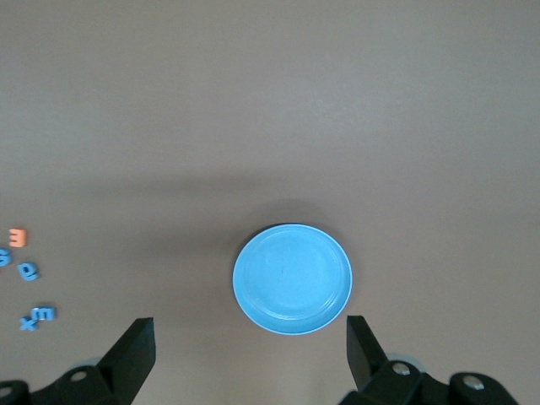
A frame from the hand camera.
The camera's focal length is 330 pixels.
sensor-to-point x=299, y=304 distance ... 57.0 cm
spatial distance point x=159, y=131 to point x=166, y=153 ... 3.7 cm
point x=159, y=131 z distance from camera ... 52.2 cm
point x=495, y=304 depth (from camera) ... 56.5 cm
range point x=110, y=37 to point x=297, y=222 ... 41.2 cm
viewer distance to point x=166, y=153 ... 52.9 cm
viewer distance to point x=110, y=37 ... 49.7 cm
